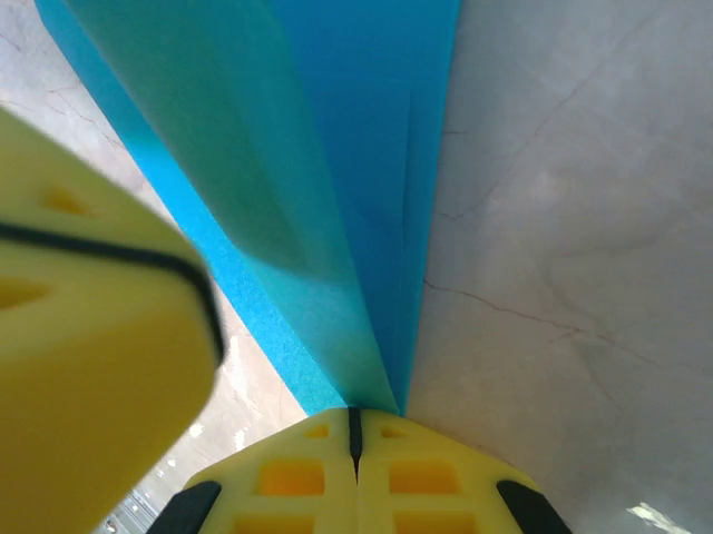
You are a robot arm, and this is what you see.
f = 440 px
Is the surface at (367, 221) nearer the camera than the surface at (46, 37), or is it the reverse?
The surface at (367, 221)
How far is the surface at (578, 189) from where the picture was taken? No need to be exact. Write numbers in words.
Five centimetres
How far away does the surface at (476, 403) sit from the point where this was shot? No need to be exact. Write numbers in words.
Seven centimetres
